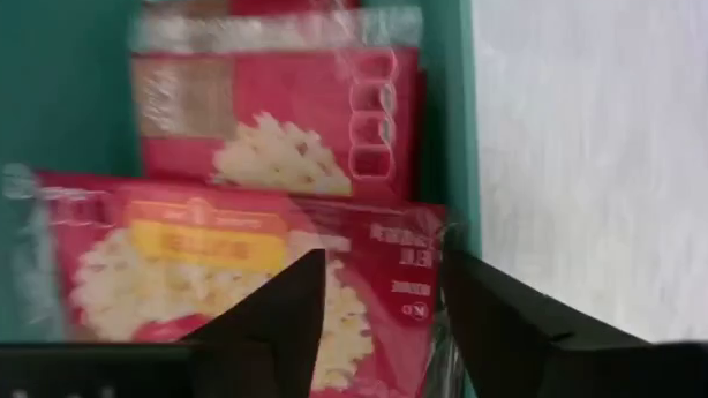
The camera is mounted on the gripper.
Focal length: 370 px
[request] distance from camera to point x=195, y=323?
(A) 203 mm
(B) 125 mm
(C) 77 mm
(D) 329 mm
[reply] B
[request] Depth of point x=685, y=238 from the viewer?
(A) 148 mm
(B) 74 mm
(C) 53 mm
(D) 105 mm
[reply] A
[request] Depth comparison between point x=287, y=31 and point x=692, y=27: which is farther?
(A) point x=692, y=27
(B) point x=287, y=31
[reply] A
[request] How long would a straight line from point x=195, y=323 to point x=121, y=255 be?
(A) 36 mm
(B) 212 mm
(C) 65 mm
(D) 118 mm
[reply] A
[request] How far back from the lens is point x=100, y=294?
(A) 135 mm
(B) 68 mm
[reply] A
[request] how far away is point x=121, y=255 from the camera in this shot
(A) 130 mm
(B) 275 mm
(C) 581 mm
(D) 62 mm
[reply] A
